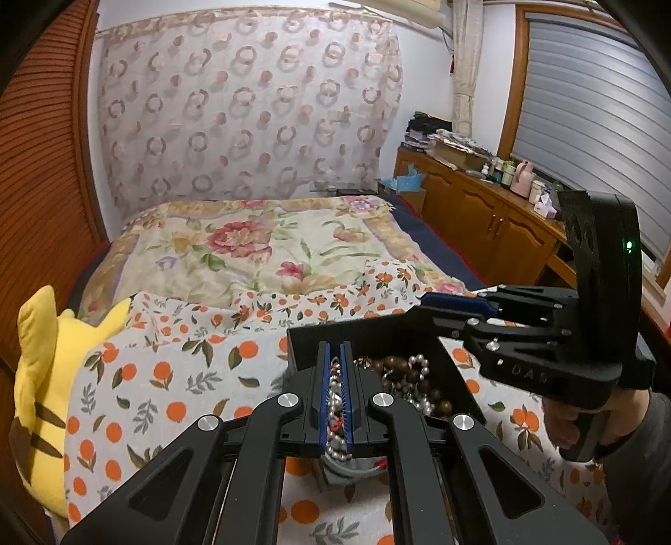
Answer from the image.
Operator: Which of the orange-print cloth seen at (168,369) and pixel (287,146) is at the greater distance from the camera?
Robot: Pixel (287,146).
Operator: Which of pixel (214,284) and pixel (363,210) is at the greater distance from the camera?
Robot: Pixel (363,210).
Operator: Which of pixel (168,403) and pixel (260,340) is at the greater distance from the camera?
Robot: Pixel (260,340).
Operator: i need the depth for pixel (238,356)
Answer in inches.
Robot: 9.4 inches.
Operator: What is the Euclidean distance between the orange-print cloth seen at (168,369) and pixel (238,356), in inches?
Robot: 3.1 inches.
